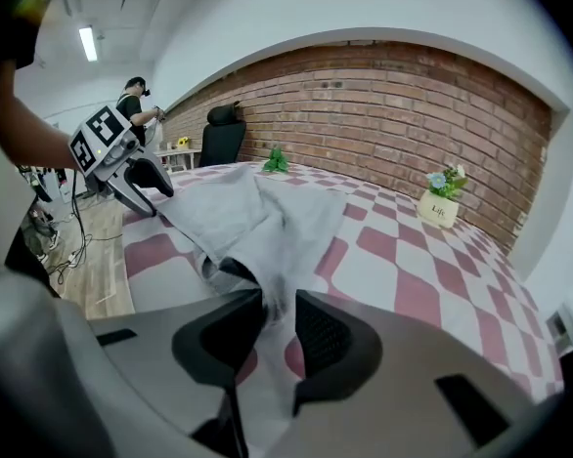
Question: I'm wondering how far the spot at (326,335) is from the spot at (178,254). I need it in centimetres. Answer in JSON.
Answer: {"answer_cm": 17.3}

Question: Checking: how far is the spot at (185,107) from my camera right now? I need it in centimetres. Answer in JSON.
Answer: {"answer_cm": 141.3}

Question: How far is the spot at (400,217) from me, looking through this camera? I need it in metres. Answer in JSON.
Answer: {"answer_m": 0.326}

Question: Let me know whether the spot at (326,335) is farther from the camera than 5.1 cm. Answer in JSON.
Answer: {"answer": true}

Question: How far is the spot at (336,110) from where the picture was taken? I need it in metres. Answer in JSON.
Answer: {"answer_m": 0.578}

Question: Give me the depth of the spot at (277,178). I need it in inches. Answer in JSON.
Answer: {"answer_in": 19.1}

